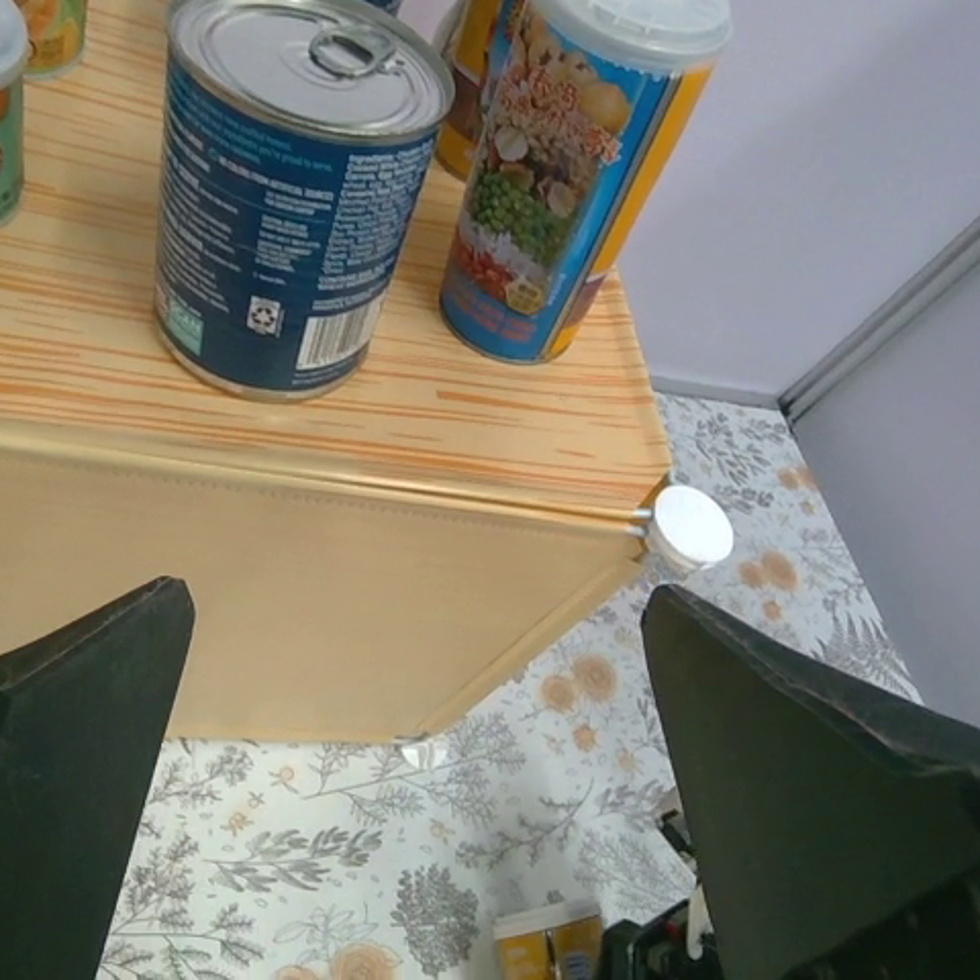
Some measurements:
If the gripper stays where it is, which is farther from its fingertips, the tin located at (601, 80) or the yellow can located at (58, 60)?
yellow can
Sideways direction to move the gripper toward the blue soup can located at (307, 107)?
left
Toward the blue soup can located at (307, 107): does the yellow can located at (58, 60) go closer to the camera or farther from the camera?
closer
